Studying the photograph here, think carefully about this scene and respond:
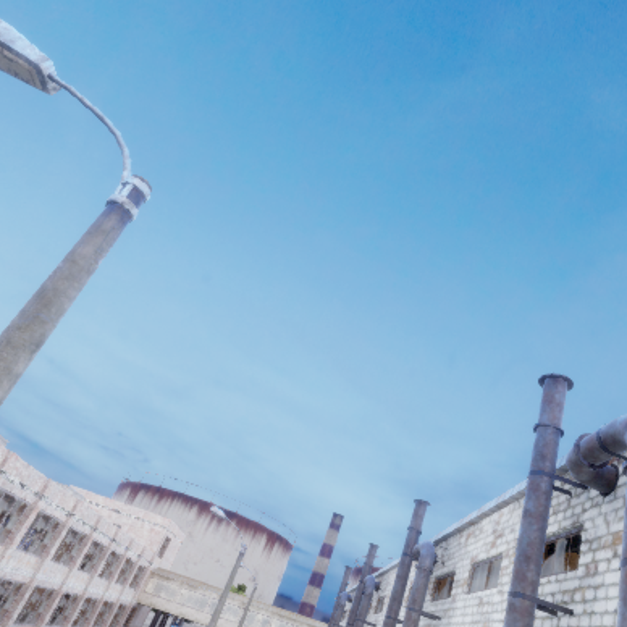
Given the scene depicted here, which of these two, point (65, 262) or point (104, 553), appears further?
point (104, 553)

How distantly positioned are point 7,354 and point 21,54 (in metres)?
3.74

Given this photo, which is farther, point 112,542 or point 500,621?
point 112,542

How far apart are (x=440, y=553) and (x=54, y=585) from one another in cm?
2488

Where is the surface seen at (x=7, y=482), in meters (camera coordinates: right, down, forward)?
(-13.54, 7.85, 24.66)

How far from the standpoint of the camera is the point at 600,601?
27.7ft

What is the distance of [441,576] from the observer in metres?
19.4

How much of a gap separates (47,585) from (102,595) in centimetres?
1078

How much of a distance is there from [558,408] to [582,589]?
425 centimetres

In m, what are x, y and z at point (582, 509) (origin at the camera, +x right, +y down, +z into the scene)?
(6.11, 4.45, 10.46)

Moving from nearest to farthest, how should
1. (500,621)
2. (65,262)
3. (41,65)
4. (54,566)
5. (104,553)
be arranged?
(65,262) < (41,65) < (500,621) < (54,566) < (104,553)

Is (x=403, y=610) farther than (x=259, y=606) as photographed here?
No

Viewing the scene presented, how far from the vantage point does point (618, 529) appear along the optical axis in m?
8.85

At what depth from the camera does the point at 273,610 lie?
50.0 metres

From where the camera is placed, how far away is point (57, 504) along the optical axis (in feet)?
96.9

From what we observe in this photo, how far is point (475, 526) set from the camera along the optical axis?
57.0 ft

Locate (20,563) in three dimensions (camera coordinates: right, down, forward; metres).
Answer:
(-14.98, 13.18, 27.66)

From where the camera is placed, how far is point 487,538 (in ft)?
51.5

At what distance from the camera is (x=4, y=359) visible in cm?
467

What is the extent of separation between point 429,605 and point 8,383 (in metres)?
20.0

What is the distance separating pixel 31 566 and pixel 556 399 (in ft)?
96.9

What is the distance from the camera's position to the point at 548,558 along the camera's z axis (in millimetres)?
17085

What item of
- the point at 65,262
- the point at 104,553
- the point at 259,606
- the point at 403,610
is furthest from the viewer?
the point at 259,606
